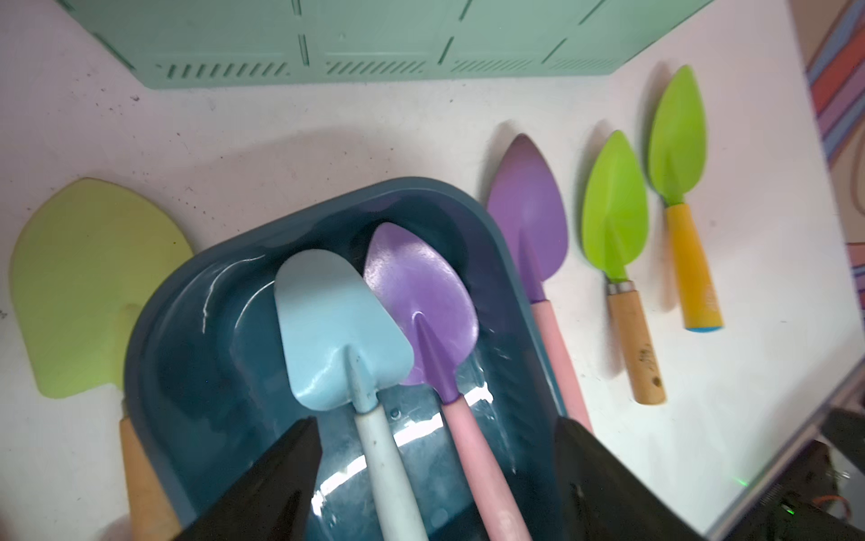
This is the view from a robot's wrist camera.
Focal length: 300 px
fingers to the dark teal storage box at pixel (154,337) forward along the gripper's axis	28 millimeters.
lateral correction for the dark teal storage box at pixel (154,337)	Left.
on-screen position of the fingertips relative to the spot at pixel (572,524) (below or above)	Above.
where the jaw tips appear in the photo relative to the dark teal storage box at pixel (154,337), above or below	Below.
